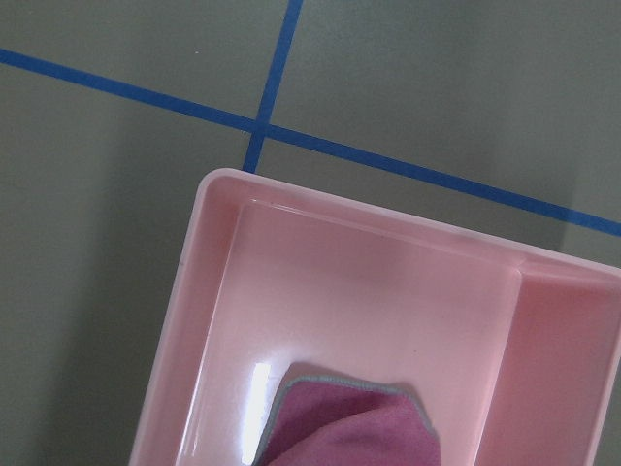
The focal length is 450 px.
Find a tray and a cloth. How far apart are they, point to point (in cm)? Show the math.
Tray: at (223, 292), depth: about 33.0 cm
Cloth: at (349, 427), depth: about 31.7 cm
Difference in the image plane: about 13.1 cm
Depth difference = 33.0 - 31.7 = 1.3 cm
Total distance = sqrt(difference in the image plane^2 + depth difference^2) = sqrt(13.1^2 + 1.3^2) = 13.2 cm
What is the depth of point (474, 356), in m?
0.338
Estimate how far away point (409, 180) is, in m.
0.336
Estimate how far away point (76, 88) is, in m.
0.327
